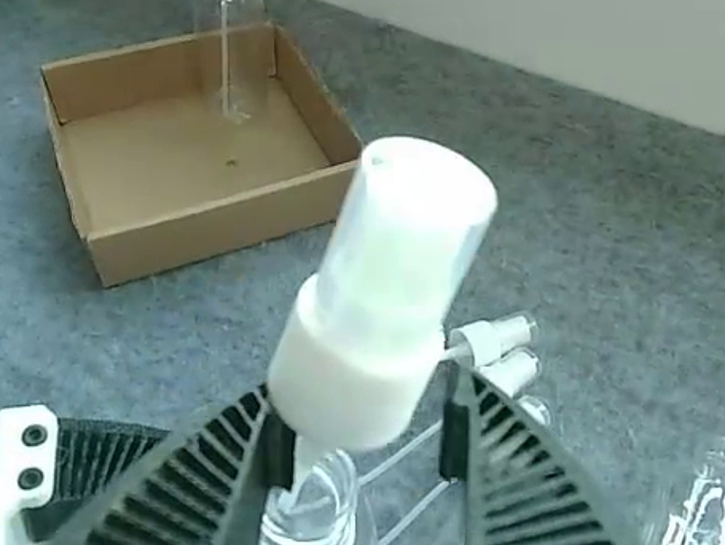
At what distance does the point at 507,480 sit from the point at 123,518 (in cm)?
5.0

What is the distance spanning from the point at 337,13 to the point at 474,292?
0.905 feet

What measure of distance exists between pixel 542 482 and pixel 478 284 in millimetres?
297

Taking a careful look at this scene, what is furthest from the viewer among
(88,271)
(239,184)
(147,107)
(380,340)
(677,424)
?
(147,107)

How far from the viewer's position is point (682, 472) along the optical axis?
33.0cm

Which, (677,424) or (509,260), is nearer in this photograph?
(677,424)

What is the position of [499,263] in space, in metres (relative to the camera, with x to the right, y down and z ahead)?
(0.076, -0.005, 0.401)

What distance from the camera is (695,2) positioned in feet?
1.416

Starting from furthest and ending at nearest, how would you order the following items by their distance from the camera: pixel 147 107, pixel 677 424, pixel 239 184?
pixel 147 107 → pixel 239 184 → pixel 677 424

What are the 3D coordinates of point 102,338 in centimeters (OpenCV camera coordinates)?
(-12.9, 3.3, 35.8)

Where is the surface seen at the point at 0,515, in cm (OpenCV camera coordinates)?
(-7.7, 5.1, 15.3)

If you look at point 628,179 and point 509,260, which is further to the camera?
point 628,179

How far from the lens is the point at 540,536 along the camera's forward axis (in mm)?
88

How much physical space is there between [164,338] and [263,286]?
58 millimetres

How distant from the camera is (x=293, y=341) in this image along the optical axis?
4.49 inches

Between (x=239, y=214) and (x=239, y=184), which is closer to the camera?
(x=239, y=214)

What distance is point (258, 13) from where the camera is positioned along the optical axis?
1.379 ft

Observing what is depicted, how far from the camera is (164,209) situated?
1.349 ft

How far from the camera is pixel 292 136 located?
45.4 centimetres

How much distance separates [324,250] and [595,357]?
0.502ft

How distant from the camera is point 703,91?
0.467 metres

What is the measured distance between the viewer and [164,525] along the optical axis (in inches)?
3.58

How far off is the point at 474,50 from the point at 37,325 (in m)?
0.351
